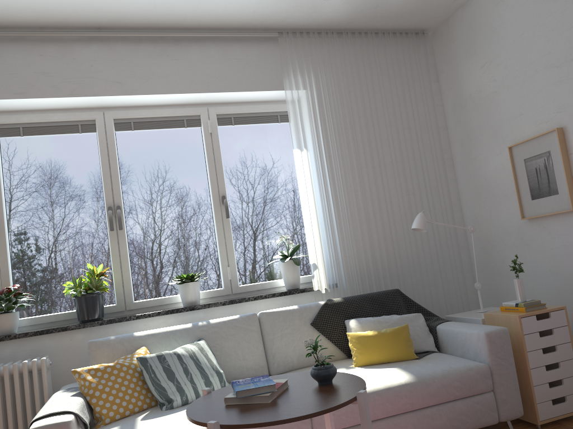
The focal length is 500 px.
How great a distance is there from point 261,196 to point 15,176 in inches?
68.8

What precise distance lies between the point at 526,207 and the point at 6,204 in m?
3.55

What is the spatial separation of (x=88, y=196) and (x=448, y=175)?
2830mm

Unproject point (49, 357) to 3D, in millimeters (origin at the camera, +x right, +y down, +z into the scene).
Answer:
(-1487, 843, 3113)

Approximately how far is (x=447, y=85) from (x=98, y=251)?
3.04 meters

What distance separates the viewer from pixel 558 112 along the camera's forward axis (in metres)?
3.11

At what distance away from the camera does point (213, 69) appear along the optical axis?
366cm

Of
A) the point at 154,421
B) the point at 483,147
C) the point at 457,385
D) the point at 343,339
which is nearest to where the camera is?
the point at 154,421

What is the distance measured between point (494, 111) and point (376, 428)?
243cm

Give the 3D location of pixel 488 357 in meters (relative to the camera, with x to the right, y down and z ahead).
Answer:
(1.11, 0.74, 2.72)

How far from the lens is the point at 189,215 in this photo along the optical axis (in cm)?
373

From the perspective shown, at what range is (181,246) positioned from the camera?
3.68 m

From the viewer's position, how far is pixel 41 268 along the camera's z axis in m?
3.40

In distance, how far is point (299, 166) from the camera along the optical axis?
3.69 meters

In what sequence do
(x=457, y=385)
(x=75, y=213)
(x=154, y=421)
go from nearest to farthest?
(x=154, y=421) → (x=457, y=385) → (x=75, y=213)

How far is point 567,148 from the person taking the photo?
10.1ft

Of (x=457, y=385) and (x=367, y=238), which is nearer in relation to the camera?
(x=457, y=385)

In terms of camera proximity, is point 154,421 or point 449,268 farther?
point 449,268

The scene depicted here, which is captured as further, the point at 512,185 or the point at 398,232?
the point at 398,232

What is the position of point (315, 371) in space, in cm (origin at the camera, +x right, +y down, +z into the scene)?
(10, 52, 173)

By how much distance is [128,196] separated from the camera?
3.62 m

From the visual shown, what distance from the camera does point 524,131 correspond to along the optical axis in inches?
134

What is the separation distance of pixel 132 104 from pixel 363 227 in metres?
1.94
